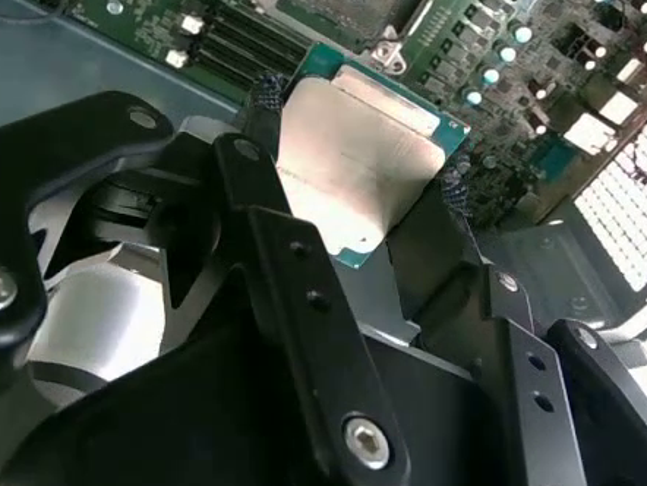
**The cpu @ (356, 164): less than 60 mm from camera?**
No

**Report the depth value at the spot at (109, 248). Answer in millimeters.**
About 101 mm

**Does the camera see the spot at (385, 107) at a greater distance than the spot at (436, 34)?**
No

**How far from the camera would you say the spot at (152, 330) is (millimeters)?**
About 391 mm

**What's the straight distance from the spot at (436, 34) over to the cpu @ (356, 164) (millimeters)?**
About 188 mm

